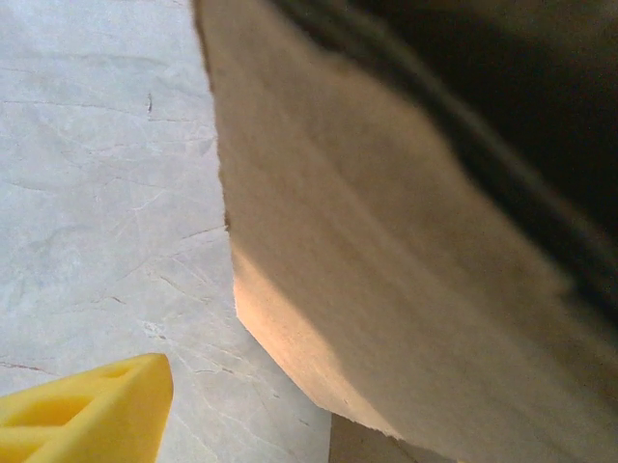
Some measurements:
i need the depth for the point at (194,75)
Around 21.9 centimeters.
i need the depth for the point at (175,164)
Around 19.8 centimeters.
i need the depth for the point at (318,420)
Around 16.1 centimeters.
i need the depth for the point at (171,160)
Around 19.8 centimeters.
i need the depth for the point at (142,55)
Around 22.1 centimeters.
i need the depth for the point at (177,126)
Around 20.6 centimeters.
